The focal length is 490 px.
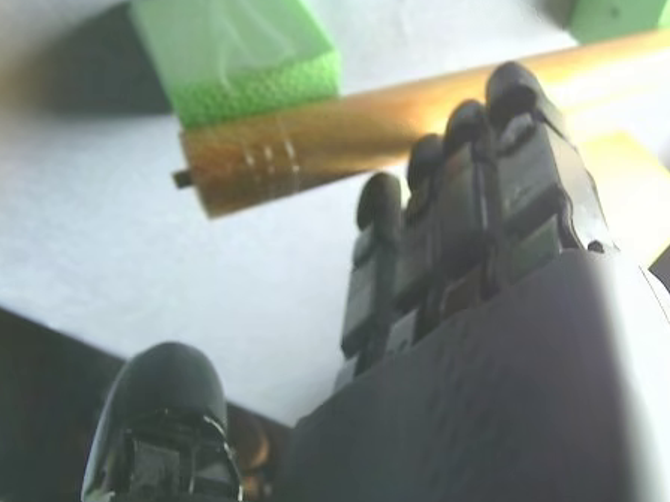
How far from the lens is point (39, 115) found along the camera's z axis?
19.5 centimetres

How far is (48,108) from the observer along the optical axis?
0.194 metres

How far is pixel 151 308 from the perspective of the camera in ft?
1.122

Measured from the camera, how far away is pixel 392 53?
0.226 m

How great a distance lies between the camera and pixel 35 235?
0.245 metres

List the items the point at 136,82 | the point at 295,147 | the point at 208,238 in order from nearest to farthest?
1. the point at 295,147
2. the point at 136,82
3. the point at 208,238

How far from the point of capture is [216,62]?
14.7cm

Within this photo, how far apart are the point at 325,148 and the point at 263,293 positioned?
10.20 inches

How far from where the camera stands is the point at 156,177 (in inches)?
9.63

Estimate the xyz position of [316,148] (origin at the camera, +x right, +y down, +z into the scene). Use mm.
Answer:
(-5, -30, 145)

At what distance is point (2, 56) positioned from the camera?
0.567 ft

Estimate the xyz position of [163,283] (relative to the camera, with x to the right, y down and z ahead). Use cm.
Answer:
(-10.5, 2.0, 32.4)

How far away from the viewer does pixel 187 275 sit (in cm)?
32.8

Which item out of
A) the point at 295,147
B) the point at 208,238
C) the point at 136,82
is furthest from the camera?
the point at 208,238

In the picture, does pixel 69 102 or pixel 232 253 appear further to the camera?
pixel 232 253

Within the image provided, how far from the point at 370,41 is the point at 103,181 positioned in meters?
0.132

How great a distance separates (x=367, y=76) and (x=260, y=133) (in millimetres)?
107

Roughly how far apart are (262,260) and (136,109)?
0.530 ft

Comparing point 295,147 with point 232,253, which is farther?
point 232,253

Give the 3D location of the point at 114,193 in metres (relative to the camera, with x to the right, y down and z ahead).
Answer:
(-0.100, -0.026, 0.243)

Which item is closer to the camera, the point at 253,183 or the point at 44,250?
the point at 253,183

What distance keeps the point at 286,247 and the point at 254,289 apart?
4.7 cm

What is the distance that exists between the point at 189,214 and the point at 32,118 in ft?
0.308
